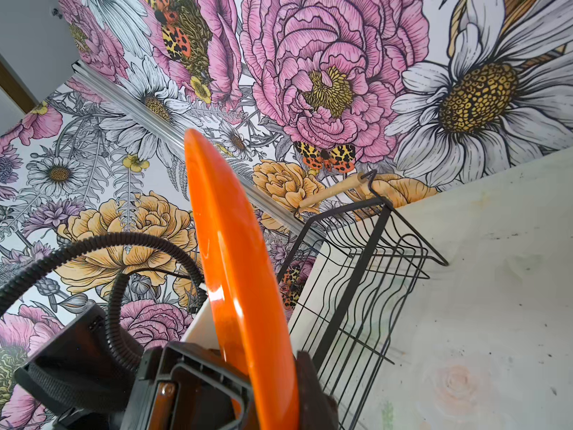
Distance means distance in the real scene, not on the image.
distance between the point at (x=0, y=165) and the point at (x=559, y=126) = 116.1 cm
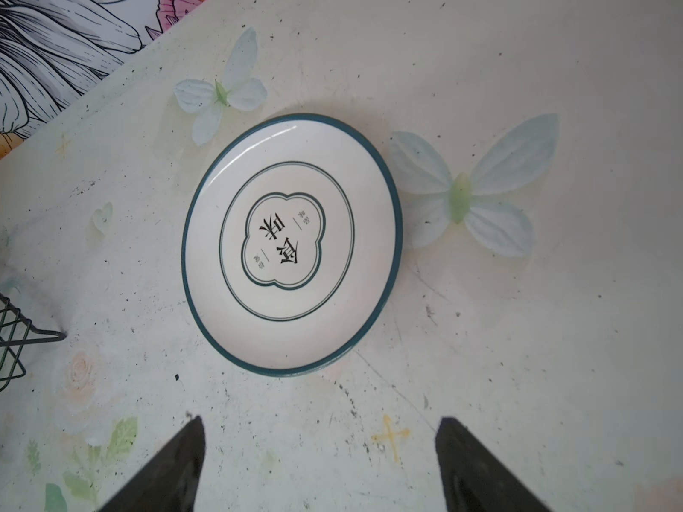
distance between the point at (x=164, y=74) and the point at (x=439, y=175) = 31.2 cm
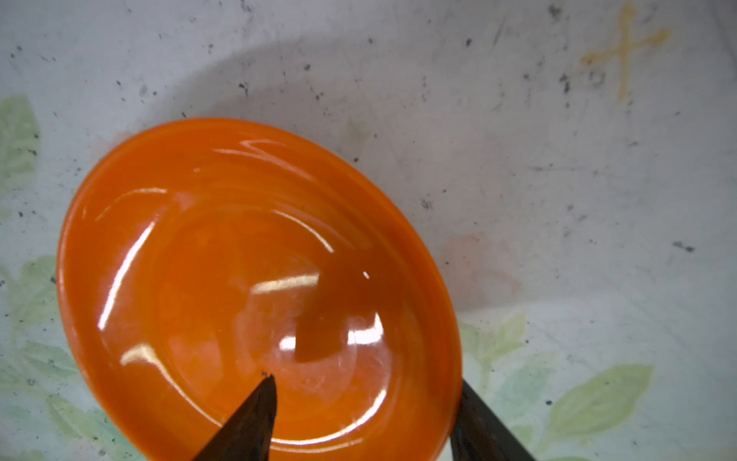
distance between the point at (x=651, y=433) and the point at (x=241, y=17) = 25.2 cm
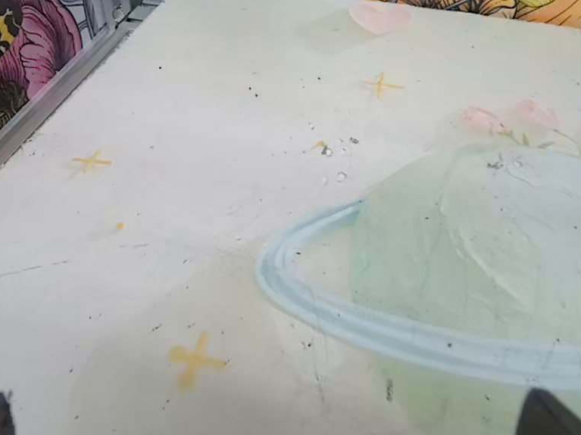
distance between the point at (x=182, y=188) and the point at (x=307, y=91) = 11.6 cm
